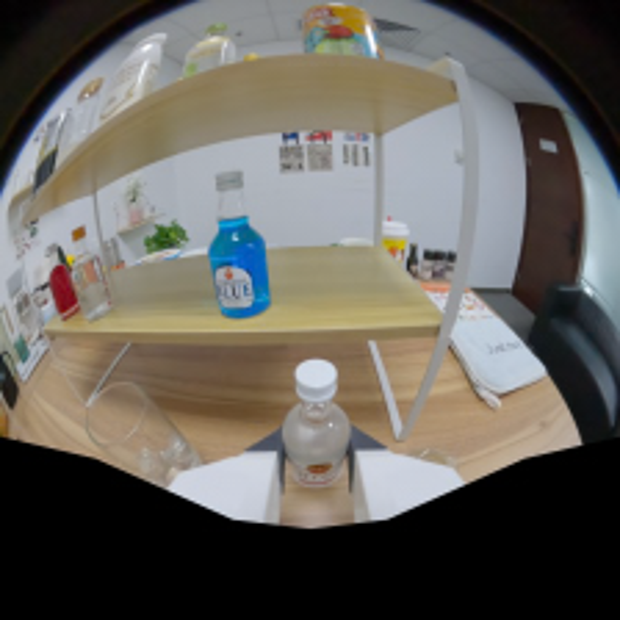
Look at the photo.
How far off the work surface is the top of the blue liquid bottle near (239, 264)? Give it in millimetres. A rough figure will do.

254 mm

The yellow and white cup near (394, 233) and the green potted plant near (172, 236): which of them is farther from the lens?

the green potted plant

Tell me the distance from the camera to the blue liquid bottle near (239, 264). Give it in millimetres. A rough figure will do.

144 mm

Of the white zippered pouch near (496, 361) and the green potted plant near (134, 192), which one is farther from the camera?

the green potted plant

